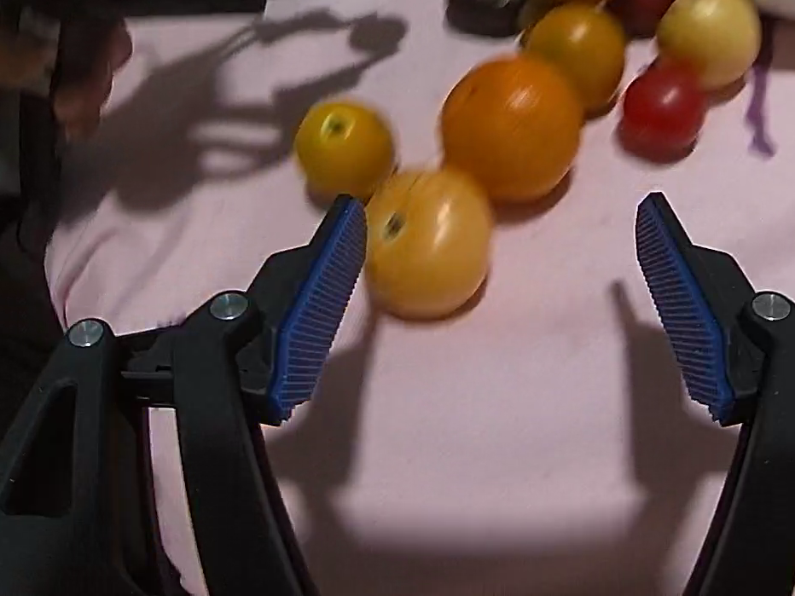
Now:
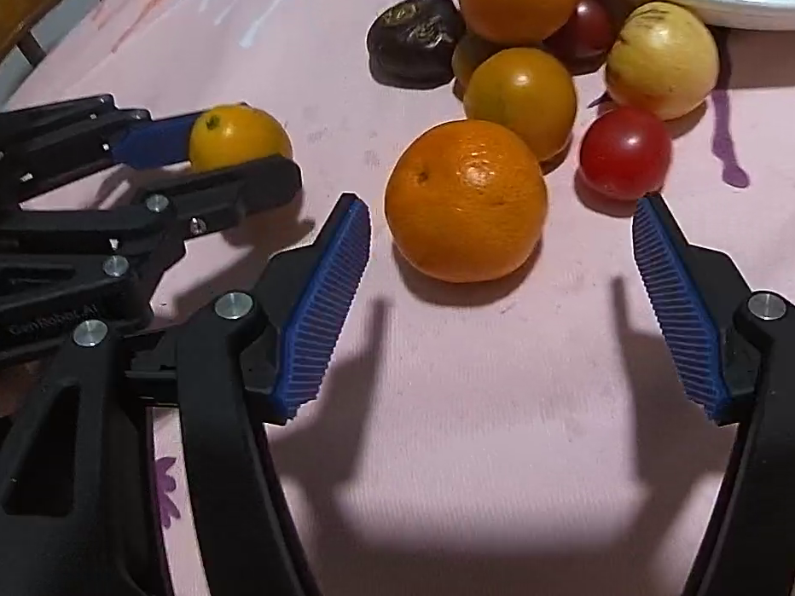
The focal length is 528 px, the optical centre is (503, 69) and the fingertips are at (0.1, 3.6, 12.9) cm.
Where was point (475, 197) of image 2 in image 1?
[517, 118]
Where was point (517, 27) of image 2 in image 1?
out of view
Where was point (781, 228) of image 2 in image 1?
out of view
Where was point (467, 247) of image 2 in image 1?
[504, 163]
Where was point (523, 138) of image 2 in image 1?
[570, 81]
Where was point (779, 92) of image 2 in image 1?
out of view
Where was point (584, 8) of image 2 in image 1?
out of view
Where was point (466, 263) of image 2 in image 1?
[501, 178]
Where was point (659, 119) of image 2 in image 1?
[699, 87]
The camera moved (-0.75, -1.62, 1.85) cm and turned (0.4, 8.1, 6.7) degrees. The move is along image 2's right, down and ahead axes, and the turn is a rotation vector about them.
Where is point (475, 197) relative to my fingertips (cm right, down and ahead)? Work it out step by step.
In image 1: (517, 118)
Lens distortion: small
Corrected for the turn = (517, 118) rotated by (-0.4, -8.1, -6.7) degrees = (448, 124)
Disparity in y = 124 - 197 = -73 px
Pixels from centre = 124 - 69 = 55 px
Depth = (focal length · move down - pixels from centre · move ahead) / disparity = (528 · (-1.62) - 55 · 1.85) / (-73) = (-855.36 - 101.75) / (-73) = -957.11 / (-73) = 13.1 cm
Right of the camera = (x - centre x) · depth / focal length = (475 - 503) · 13.1 / 528 = -0.7 cm
Down from the camera = (y - centre y) · depth / focal length = (197 - 69) · 13.1 / 528 = 3.2 cm
Offset = (right, down, depth) - fingertips = (-0.7, 3.2, 13.1) - (0.1, 3.6, 12.9) = (-0.8, -0.4, 0.2) cm
Would closing now pinch that exact spot? yes
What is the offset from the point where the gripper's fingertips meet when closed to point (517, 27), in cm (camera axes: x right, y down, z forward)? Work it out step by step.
In image 1: out of view, so can't triangulate
Depth by eye ≈ 17.0 cm
Right of the camera = (x - centre x) · depth / focal length = (517 - 503) · 17.0 / 528 = 0.5 cm
Down from the camera = (y - centre y) · depth / focal length = (27 - 69) · 17.0 / 528 = -1.4 cm
Offset = (right, down, depth) - fingertips = (0.5, -1.4, 17.0) - (0.1, 3.6, 12.9) = (0.4, -5.0, 4.1) cm
Would closing now pinch that exact spot? no
